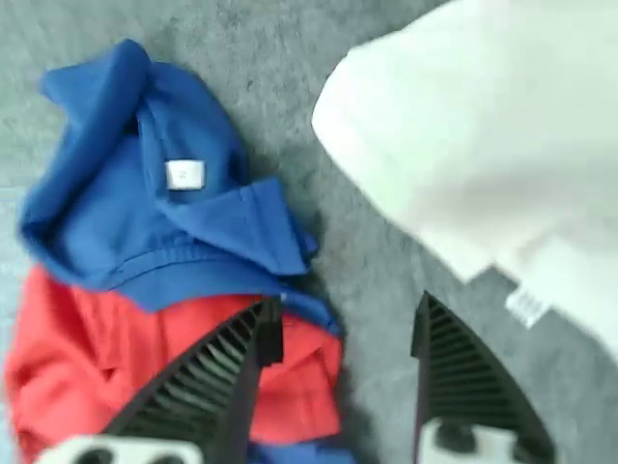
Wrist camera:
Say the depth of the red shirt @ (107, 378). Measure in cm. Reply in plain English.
That's 20.3 cm.
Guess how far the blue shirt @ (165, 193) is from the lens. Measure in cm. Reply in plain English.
Its depth is about 19.8 cm.
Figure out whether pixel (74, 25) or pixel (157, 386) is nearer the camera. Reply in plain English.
pixel (157, 386)
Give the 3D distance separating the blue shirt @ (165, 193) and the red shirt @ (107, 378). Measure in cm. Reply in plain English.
Approximately 9.0 cm.
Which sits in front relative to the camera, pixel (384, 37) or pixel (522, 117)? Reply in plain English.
Pixel (522, 117) is nearer.
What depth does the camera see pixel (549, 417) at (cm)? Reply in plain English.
The depth is 19.8 cm.
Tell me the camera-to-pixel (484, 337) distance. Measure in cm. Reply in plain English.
About 20.6 cm.
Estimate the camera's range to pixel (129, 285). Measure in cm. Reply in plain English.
Somewhere near 19.3 cm.
